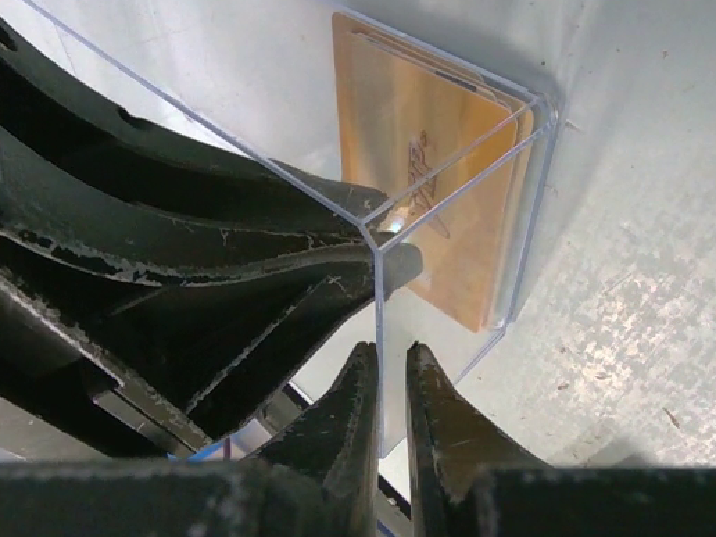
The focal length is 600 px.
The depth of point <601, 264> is 15.3 cm.
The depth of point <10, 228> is 8.7 cm.
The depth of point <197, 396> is 14.6 cm.
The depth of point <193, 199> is 15.4 cm.
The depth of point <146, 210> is 12.2 cm.
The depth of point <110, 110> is 14.3 cm.
